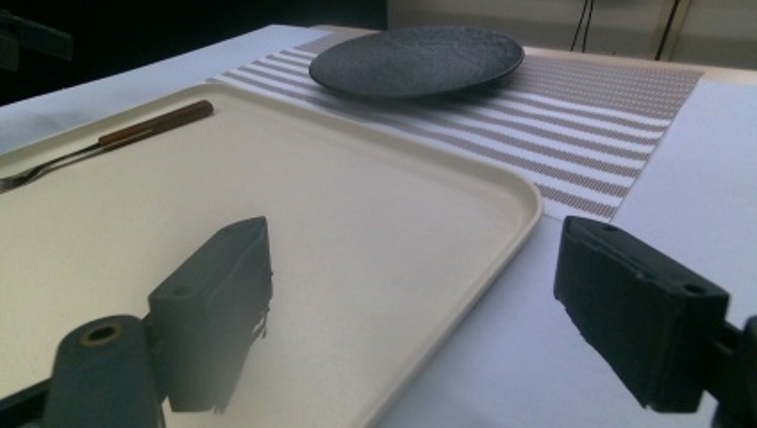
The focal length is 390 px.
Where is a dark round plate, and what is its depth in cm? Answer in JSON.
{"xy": [422, 61], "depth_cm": 41.1}
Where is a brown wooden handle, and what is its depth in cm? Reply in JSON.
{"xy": [199, 111], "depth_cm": 35.7}
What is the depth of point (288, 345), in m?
0.158
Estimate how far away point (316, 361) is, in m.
0.150
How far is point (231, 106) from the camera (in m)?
0.378
